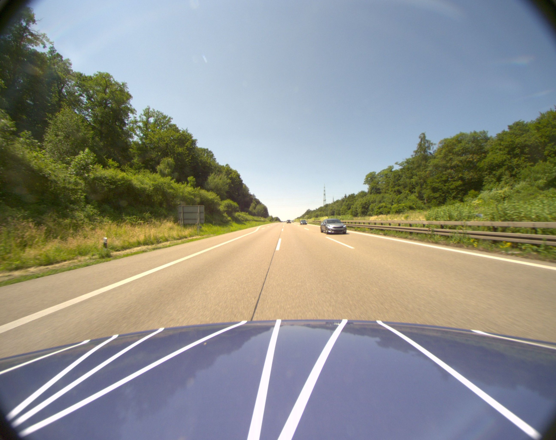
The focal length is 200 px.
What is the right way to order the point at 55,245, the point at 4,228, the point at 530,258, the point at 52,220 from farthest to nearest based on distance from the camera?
the point at 52,220
the point at 55,245
the point at 4,228
the point at 530,258

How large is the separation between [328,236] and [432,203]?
2727 inches

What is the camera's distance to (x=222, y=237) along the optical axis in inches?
826

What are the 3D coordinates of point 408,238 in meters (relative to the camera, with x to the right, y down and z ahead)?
(8.38, 1.03, 12.65)

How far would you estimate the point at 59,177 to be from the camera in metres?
13.9

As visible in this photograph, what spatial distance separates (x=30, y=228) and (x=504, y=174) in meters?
79.5

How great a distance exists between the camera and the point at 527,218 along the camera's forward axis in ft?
22.9

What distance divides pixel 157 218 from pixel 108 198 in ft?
15.1

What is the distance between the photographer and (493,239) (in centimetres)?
766

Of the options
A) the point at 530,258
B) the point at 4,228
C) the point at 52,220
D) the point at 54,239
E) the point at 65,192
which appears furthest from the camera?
the point at 65,192

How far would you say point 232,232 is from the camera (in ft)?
97.4

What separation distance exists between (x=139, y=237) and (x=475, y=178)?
86811 millimetres

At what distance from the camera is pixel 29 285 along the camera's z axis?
18.8 ft

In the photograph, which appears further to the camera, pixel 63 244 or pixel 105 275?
pixel 63 244

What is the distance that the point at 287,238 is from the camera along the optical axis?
56.4 feet

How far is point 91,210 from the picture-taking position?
1447 centimetres

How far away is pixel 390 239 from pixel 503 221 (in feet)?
18.1

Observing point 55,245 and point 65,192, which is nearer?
point 55,245

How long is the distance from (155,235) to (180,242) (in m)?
1.93

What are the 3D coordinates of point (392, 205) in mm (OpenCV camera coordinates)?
(43014, -6128, 73836)

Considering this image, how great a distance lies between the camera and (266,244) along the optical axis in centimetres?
1317

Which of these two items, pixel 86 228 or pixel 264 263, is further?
pixel 86 228

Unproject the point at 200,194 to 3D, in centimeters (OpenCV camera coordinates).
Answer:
(-1416, -491, 3504)
